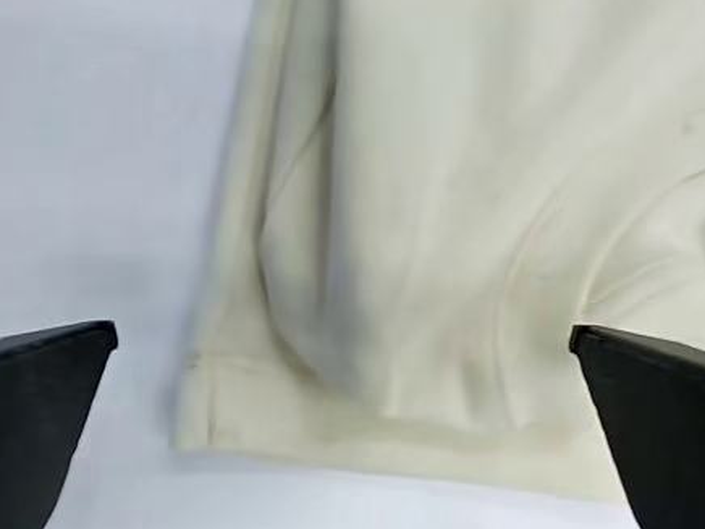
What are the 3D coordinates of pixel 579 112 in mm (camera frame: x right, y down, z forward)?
(52, -35, 116)

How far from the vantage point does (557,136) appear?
4.49 inches

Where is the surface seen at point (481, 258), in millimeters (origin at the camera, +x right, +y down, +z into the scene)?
(28, -1, 106)

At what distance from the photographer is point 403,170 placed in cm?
10.3

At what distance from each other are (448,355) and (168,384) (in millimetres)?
69

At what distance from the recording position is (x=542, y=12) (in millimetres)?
112

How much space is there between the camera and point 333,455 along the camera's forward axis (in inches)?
5.03

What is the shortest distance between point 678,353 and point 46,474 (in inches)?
3.95

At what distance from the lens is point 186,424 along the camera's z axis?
0.119 meters

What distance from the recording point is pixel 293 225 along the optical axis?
0.118 metres

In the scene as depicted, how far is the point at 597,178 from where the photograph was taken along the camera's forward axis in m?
0.118

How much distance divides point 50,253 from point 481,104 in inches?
4.16

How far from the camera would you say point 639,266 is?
0.121 meters

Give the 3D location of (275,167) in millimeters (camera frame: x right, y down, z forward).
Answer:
(-19, -23, 121)

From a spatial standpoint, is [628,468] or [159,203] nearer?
[628,468]

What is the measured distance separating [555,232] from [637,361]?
0.041m

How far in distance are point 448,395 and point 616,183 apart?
64 millimetres

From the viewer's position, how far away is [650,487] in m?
0.074

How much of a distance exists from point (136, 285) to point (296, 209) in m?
0.044

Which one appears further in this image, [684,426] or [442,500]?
[442,500]

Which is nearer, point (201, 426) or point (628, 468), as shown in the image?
point (628, 468)
